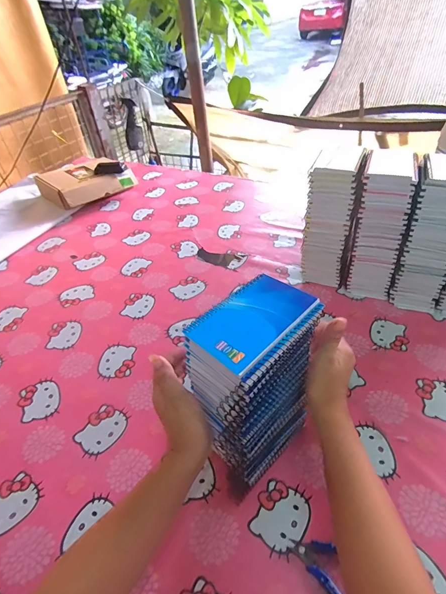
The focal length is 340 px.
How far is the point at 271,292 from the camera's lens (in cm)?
39.6

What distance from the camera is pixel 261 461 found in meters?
0.482

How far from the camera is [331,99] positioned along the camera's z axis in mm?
1548

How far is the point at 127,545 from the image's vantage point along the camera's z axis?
1.159 ft

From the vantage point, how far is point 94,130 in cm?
166.0

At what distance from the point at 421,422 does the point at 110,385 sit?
553mm

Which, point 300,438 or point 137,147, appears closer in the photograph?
point 300,438

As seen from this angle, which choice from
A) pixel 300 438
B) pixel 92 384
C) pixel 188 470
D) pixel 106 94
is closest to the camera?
pixel 188 470

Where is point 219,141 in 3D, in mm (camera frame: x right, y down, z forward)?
(-13, -840, 1817)

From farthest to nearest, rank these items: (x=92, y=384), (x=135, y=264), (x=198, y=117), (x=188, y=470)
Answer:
(x=198, y=117), (x=135, y=264), (x=92, y=384), (x=188, y=470)

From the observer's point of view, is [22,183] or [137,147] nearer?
[22,183]

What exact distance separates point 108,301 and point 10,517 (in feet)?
1.484

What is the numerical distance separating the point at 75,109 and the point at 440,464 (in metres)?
1.839

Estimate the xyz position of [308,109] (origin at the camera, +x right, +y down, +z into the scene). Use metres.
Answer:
(0.420, -0.921, 1.632)

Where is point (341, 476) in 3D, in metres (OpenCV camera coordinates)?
(0.122, 0.183, 0.349)

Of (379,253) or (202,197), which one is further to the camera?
(202,197)

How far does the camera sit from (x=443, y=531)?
44.3 cm

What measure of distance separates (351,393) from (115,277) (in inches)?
25.34

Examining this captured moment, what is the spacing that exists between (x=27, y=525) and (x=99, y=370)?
26.0 centimetres

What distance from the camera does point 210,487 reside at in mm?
516

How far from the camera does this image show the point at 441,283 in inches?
26.57

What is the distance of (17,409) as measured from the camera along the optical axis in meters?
0.646

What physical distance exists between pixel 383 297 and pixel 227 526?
1.811ft
